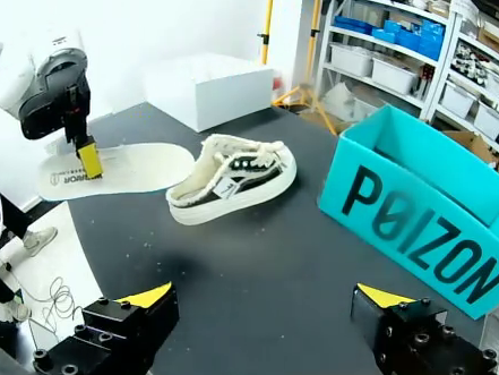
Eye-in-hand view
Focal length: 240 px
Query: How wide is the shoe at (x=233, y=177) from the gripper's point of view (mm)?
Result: 140 millimeters.
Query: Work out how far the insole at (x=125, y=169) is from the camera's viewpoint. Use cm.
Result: 26.7 centimeters.
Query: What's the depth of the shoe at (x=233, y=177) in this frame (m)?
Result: 0.386 meters.
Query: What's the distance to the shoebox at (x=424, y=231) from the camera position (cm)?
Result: 29.9 centimeters.
